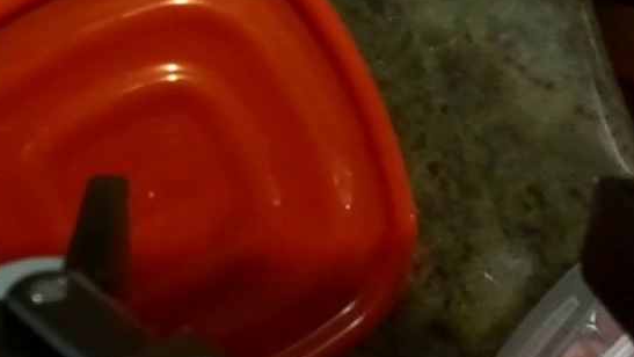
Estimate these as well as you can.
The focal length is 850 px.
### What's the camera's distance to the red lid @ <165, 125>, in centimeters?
26.1 cm

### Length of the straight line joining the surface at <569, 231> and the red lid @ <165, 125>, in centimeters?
14.6 cm

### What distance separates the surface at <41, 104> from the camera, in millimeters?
249 mm

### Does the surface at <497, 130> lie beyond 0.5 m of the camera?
nope

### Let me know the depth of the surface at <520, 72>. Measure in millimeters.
290 mm

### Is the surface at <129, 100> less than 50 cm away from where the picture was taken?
yep

